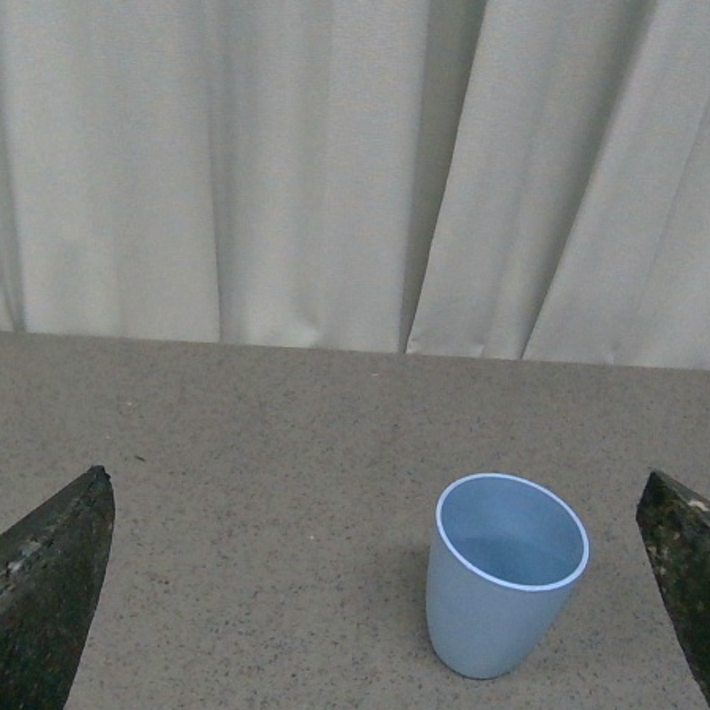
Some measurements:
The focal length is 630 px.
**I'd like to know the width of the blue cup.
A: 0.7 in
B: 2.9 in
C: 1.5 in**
B

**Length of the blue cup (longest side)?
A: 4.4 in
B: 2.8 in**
A

